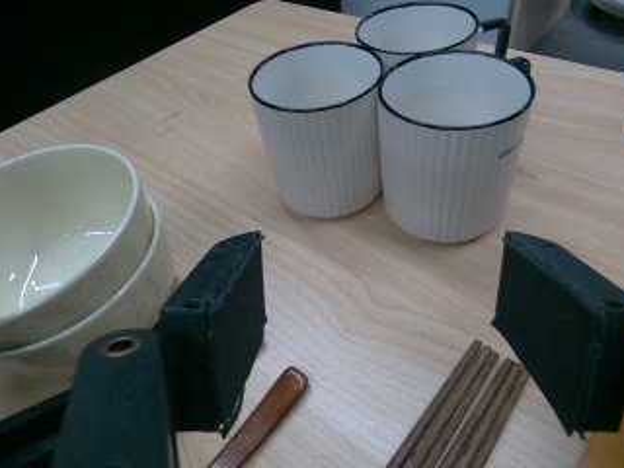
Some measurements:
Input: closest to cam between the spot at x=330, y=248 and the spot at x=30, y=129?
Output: The spot at x=330, y=248
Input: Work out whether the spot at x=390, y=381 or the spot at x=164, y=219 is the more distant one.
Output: The spot at x=164, y=219
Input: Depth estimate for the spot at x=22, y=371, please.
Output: 21.8 cm
